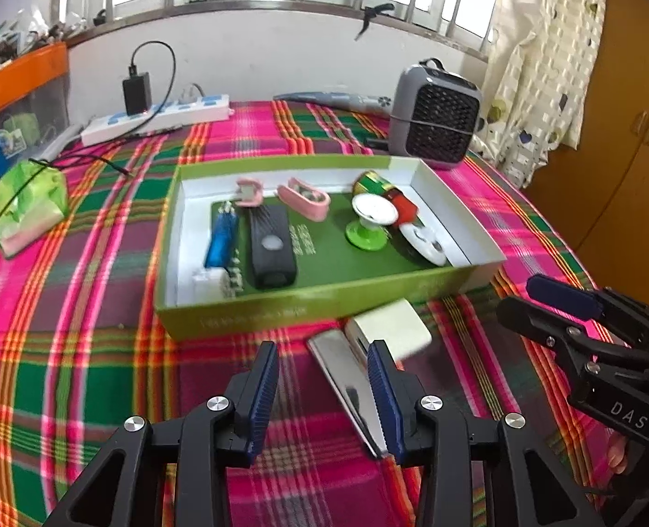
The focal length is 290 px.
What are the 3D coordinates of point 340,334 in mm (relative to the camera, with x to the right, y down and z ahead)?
(9, 41, 162)

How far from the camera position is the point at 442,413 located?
2.76 inches

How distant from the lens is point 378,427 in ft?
0.418

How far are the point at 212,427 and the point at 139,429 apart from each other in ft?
0.074

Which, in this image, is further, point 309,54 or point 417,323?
point 309,54

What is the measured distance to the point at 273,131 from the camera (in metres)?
0.363

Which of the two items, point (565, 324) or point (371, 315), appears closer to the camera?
point (565, 324)

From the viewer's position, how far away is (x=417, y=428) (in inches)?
2.74

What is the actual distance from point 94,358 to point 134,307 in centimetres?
4.5

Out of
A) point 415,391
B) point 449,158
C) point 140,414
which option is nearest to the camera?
point 415,391

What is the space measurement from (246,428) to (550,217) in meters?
1.149

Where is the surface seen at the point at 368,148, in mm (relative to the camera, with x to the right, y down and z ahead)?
(56, -148, 345)

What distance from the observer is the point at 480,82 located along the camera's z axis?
64.4 centimetres

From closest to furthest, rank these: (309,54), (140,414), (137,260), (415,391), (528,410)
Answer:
1. (415,391)
2. (140,414)
3. (528,410)
4. (137,260)
5. (309,54)

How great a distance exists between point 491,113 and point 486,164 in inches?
9.65

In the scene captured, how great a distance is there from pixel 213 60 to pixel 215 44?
39 mm

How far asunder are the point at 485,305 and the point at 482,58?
0.825 meters

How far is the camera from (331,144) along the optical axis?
0.332 m

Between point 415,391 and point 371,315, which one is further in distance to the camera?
point 371,315

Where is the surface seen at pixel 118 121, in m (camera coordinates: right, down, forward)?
(-0.317, -0.225, 0.319)

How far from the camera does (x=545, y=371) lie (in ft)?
0.536

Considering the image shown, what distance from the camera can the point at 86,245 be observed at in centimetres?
18.2

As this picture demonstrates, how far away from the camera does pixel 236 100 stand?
54.5cm
